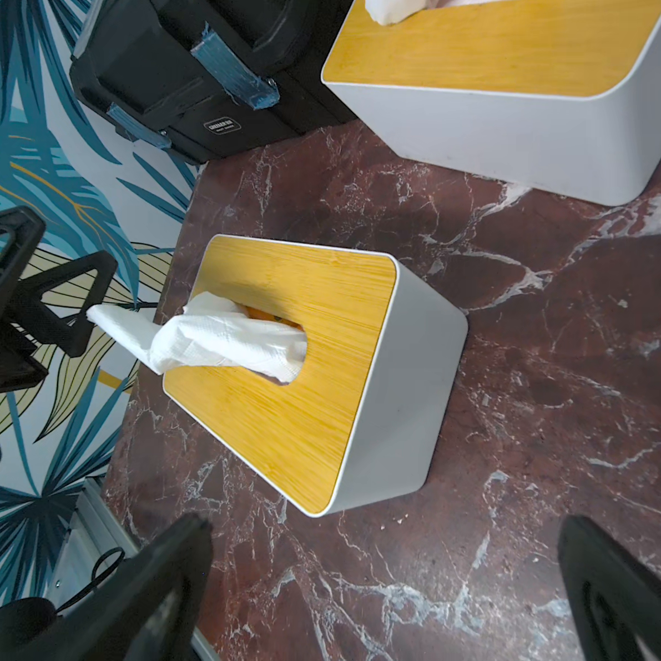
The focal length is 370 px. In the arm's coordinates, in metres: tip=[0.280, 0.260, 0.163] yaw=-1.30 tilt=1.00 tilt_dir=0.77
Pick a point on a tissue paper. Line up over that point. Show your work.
Tissue paper: at (212, 336)
Where the gripper would land: (541, 505)
Gap right in the image ≈ -0.130 m
Gap up in the image ≈ 0.080 m
Image right, in the arm's axes = (cos(yaw), sin(yaw)) = (cos(-1.30), sin(-1.30)) = (0.267, -0.964)
Image up, in the arm's axes = (-sin(yaw), cos(yaw)) = (0.964, 0.267)
Move = gap right · image right + gap up · image up = -0.130 · (0.267, -0.964) + 0.080 · (0.964, 0.267) = (0.042, 0.147) m
Goal = tip + move = (0.280, 0.260) + (0.042, 0.147) = (0.322, 0.407) m
Distance to move = √(0.042² + 0.147²) = 0.153 m
Already lined up (within 0.02 m)? 0.153 ≥ 0.02, so no
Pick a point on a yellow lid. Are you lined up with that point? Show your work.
Yellow lid: at (538, 44)
Where the gripper would land: (541, 505)
Gap right in the image ≈ 0.050 m
Gap up in the image ≈ 0.182 m
Image right, in the arm's axes = (cos(yaw), sin(yaw)) = (cos(-1.30), sin(-1.30)) = (0.267, -0.964)
Image up, in the arm's axes = (-sin(yaw), cos(yaw)) = (0.964, 0.267)
Move = gap right · image right + gap up · image up = 0.050 · (0.267, -0.964) + 0.182 · (0.964, 0.267) = (0.189, 0.000) m
Goal = tip + move = (0.280, 0.260) + (0.189, 0.000) = (0.469, 0.260) m
Distance to move = √(0.189² + 0.000²) = 0.189 m
Lined up (within 0.02 m)? 0.189 ≥ 0.02, so no
